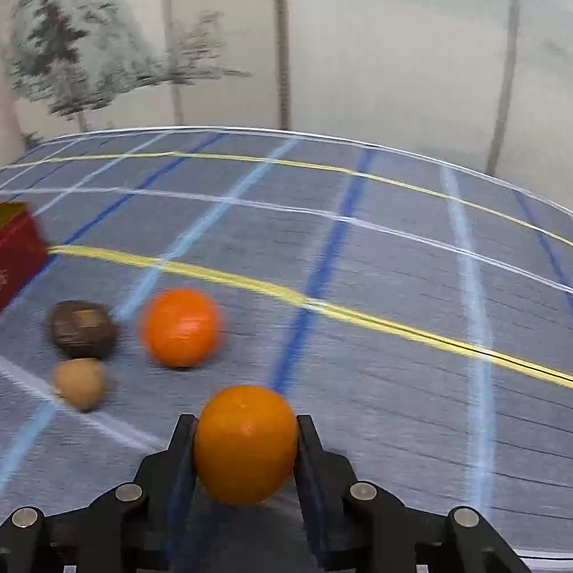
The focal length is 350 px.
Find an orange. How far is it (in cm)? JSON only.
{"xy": [245, 448], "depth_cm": 9.4}
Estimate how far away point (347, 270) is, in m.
0.22
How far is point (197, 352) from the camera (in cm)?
15.9
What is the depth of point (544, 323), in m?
0.18
